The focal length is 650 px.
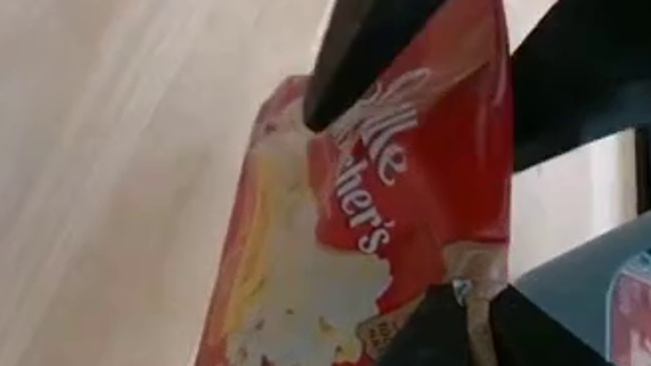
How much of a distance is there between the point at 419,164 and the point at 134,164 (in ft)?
0.434

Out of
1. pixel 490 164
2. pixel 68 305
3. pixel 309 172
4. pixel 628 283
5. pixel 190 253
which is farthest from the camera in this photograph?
pixel 628 283

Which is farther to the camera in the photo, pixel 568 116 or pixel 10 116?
pixel 10 116

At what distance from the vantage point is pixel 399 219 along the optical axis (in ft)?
0.398

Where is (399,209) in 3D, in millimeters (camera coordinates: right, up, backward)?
(14, -5, -122)

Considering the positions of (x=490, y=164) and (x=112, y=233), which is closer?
(x=490, y=164)

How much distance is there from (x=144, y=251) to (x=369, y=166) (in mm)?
113

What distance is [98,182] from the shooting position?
21.7cm

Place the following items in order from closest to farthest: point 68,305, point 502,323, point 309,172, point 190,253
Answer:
1. point 502,323
2. point 309,172
3. point 68,305
4. point 190,253

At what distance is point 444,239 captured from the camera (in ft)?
0.367

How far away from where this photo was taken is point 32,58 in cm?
21.7

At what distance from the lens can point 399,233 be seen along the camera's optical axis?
120 mm

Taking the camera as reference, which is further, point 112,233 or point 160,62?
point 160,62

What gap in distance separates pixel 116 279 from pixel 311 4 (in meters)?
0.164

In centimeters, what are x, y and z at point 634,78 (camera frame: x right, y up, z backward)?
(6.2, 2.1, -12.4)

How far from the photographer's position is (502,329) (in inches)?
3.23

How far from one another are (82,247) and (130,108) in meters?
0.053

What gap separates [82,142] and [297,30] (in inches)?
4.69

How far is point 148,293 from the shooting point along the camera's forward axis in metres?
0.214

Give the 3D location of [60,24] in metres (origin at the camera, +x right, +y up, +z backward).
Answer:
(-0.088, 0.053, -0.227)

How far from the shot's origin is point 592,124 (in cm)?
13.1

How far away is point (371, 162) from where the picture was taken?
13.2cm

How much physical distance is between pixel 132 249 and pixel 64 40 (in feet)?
0.242
